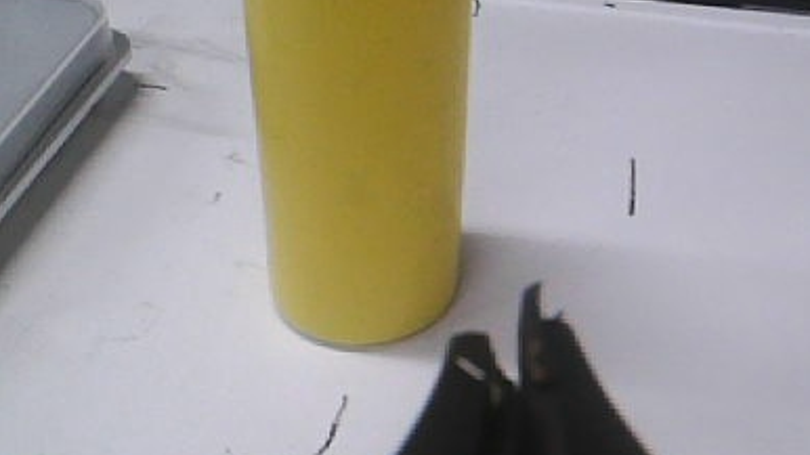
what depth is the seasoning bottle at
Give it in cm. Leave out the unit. 26.1
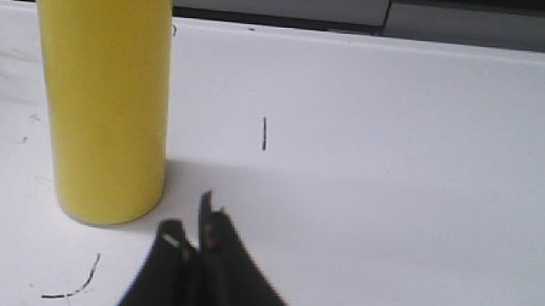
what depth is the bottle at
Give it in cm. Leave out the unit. 26.2
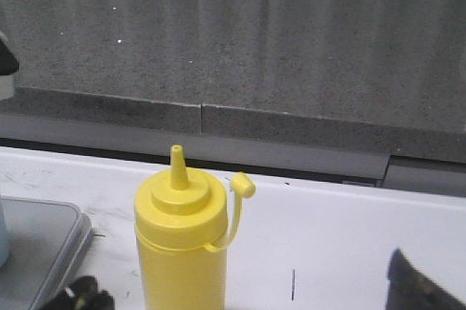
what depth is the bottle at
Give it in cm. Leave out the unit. 31.4
